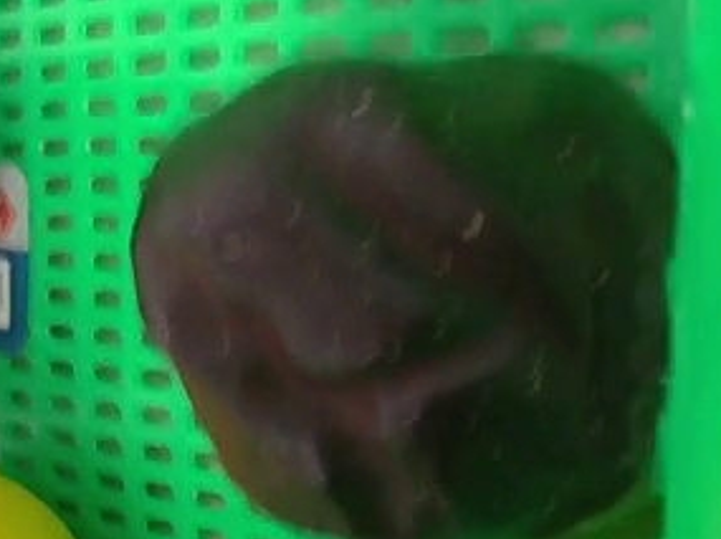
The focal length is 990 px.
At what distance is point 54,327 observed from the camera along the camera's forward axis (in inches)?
7.72

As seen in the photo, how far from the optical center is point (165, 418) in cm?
18.1

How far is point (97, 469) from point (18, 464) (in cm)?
2.1

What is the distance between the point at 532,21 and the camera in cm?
14.0

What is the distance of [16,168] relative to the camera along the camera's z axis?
199 millimetres

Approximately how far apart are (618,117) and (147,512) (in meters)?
0.113

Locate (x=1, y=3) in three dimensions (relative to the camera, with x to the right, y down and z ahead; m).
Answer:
(-0.066, -0.049, 0.201)

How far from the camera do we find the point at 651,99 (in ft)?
0.426

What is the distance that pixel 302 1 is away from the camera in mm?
162

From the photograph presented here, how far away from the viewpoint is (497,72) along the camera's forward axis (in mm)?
125

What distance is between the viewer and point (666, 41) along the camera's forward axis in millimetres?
130

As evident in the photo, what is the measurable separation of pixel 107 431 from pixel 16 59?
71mm

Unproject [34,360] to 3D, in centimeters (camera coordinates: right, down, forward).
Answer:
(-6.2, 1.8, 19.9)

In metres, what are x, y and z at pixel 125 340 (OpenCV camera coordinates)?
(-0.042, 0.013, 0.185)

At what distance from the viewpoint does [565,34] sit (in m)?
0.138
